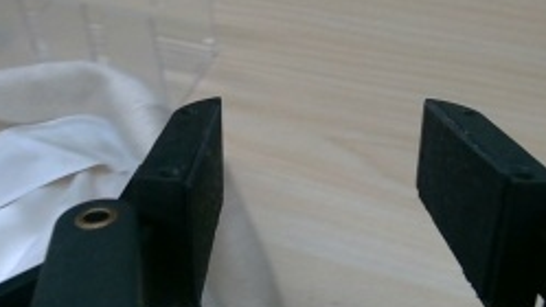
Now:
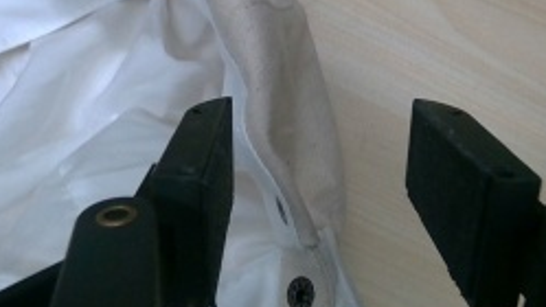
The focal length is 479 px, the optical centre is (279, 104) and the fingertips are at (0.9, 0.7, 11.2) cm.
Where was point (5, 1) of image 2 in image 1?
out of view
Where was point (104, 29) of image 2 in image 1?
[20, 209]
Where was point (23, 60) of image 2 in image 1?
out of view
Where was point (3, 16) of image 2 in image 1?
out of view
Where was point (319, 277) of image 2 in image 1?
out of view
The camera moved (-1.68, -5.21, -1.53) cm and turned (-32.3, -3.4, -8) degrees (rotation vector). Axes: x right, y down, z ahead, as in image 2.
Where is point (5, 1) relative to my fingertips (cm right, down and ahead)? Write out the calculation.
Match in image 1: out of view, so can't triangulate
Depth ≈ 21.5 cm
Right of the camera = (x − centre x) × depth / focal length = (5 − 279) × 21.5 / 479 = -12.3 cm
Down from the camera = (y − centre y) × depth / focal length = (1 − 104) × 21.5 / 479 = -4.6 cm
Offset = (right, down, depth) − fingertips = (-12.3, -4.6, 21.5) − (0.9, 0.7, 11.2) = (-13.2, -5.3, 10.3) cm
Between the fingers? no
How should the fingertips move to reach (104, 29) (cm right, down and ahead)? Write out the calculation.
Match in image 1: (20, 209)
Lens distortion: small
With the camera's turn undone = (20, 209) rotated by (32.3, 3.4, 8) degrees = (49, -106)
Parallax in y = -106 − 29 = -135 px
Pixels from centre = -106 − 104 = -210 px
Depth = (focal length × move down − pixels from centre × move ahead) / parallax = (479 × (-5.21) − (-210) × (-1.53)) / (-135) = (-2495.59 − 321.3) / (-135) = -2816.89 / (-135) = 20.9 cm
Right of the camera = (x − centre x) × depth / focal length = (104 − 279) × 20.9 / 479 = -7.6 cm
Down from the camera = (y − centre y) × depth / focal length = (29 − 104) × 20.9 / 479 = -3.3 cm
Offset = (right, down, depth) − fingertips = (-7.6, -3.3, 20.9) − (0.9, 0.7, 11.2) = (-8.5, -4.0, 9.7) cm
Between the fingers? no
